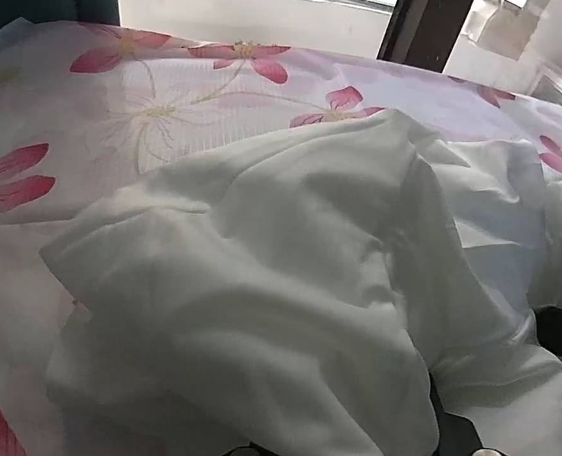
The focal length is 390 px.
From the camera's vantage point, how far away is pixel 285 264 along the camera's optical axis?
0.290ft

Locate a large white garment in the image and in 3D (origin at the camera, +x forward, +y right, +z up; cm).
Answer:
[268, 273], at (8.6, -0.3, -1.0)

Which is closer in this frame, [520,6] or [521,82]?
[520,6]

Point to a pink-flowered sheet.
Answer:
(26, 133)

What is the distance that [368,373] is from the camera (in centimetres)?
7.7

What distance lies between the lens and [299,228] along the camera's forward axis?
0.303ft

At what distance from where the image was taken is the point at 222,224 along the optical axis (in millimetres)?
94

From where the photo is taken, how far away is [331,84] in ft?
1.040

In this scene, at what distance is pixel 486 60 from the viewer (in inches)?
70.88

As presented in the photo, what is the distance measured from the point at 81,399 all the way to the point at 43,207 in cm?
11.8

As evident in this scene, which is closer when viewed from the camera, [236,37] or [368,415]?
[368,415]

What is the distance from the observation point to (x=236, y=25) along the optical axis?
1.571 meters

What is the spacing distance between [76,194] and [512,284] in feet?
0.654

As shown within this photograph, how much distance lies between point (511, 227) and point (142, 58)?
0.311 m

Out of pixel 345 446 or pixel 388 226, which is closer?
pixel 345 446

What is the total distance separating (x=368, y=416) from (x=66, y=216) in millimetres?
166

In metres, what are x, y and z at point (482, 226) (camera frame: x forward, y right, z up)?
(0.117, 0.065, 0.002)

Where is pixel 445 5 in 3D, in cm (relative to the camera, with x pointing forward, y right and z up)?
(40.2, 18.3, 28.5)

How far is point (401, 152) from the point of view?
107 millimetres
